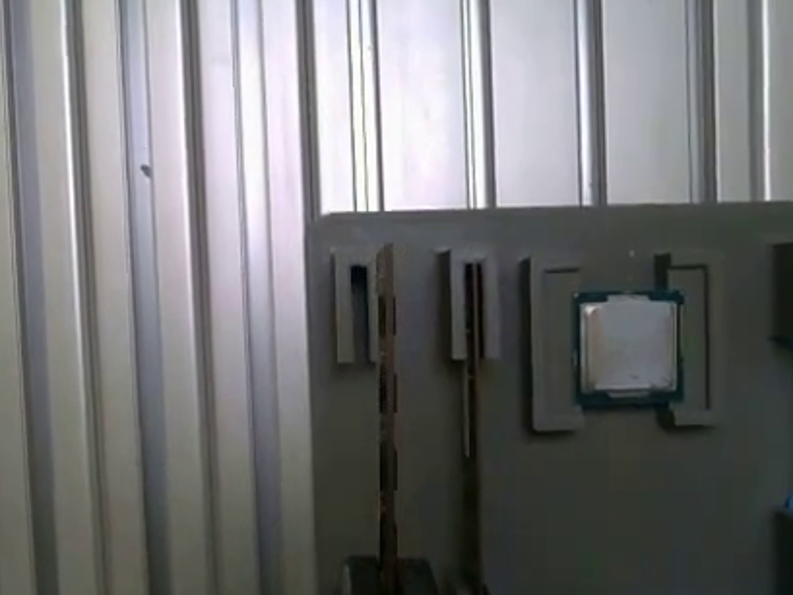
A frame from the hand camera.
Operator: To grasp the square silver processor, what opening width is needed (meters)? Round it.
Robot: About 0.03 m.
